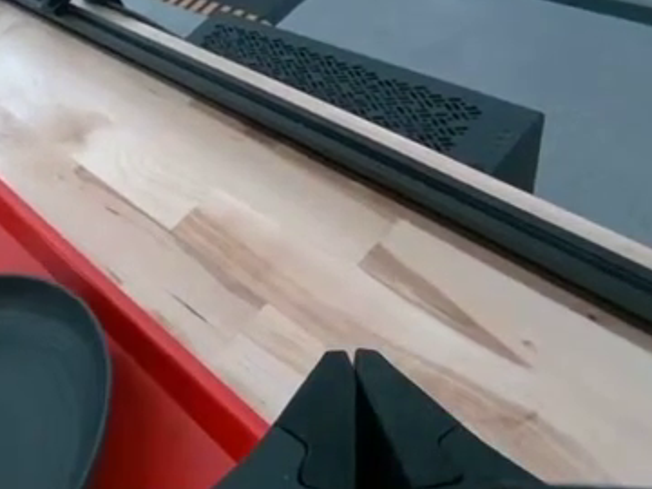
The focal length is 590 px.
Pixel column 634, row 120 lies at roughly 1.528 m from the camera.
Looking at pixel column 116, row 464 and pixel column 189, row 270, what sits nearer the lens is pixel column 116, row 464.
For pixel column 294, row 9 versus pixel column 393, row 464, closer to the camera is pixel column 393, row 464.
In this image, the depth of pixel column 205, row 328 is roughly 0.329 m.
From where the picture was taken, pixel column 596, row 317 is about 0.293 m away.
